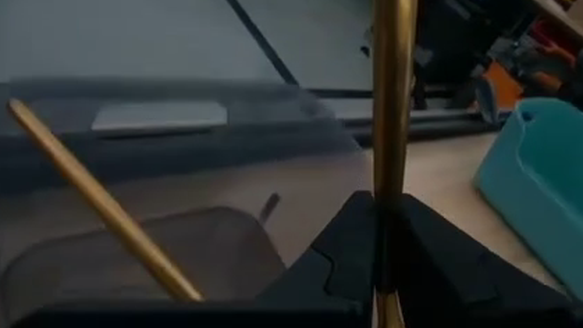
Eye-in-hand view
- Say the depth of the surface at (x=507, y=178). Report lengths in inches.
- around 13.8in
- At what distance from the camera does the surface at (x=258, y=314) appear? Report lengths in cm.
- around 3.5cm
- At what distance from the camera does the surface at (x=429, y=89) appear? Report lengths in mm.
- around 2559mm
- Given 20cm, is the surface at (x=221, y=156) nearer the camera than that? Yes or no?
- no
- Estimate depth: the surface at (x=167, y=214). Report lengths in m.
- around 0.232m
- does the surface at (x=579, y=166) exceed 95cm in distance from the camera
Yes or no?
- no
